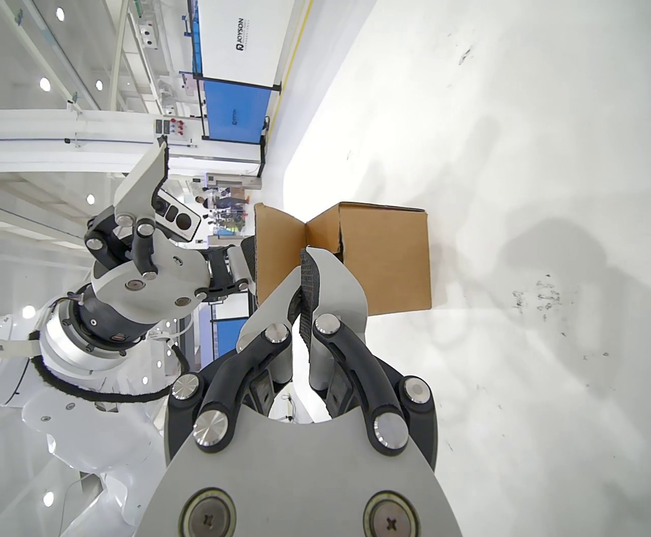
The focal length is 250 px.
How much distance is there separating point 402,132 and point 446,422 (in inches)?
9.90

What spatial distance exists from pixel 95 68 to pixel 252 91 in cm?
263.9

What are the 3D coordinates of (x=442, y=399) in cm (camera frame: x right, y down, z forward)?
(10.9, 11.1, 19.0)

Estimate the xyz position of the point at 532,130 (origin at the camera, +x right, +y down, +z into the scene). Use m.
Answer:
(0.123, -0.071, 0.120)

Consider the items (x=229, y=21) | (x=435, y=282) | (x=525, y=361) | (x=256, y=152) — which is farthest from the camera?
(x=256, y=152)

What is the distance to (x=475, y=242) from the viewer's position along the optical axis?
16.0 cm

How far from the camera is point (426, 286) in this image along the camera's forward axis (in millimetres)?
198

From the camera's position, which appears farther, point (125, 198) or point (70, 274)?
point (70, 274)

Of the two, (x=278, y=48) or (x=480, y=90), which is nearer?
(x=480, y=90)

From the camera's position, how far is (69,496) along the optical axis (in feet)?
10.174

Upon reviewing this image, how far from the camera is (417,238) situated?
0.196 m

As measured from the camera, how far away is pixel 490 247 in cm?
15.0

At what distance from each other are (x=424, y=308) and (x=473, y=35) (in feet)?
0.641

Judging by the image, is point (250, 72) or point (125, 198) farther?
point (250, 72)

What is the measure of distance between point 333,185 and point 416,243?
214mm

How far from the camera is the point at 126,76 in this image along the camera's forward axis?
3.933 m

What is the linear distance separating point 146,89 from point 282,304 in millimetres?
5770

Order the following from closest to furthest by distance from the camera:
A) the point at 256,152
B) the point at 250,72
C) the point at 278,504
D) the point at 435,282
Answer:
1. the point at 278,504
2. the point at 435,282
3. the point at 250,72
4. the point at 256,152

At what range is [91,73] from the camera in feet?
11.679

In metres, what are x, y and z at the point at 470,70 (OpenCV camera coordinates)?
(0.110, -0.129, 0.151)

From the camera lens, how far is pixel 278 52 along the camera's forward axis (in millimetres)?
2722

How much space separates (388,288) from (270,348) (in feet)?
0.422

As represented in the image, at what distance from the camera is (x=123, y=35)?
11.302 feet
